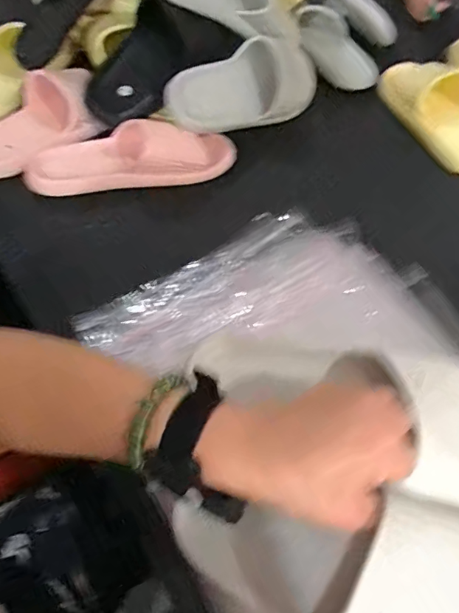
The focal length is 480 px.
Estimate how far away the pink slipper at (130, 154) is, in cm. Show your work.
Edges: (23, 172), (237, 151)
True size parallel to the image plane ≈ 28.7 cm
Size in the image = √((237 - 23)² + (172 - 151)²) = 215 px
Distance = focal length · true size / size in the image = 480 · 28.7 / 215 = 64.1 cm
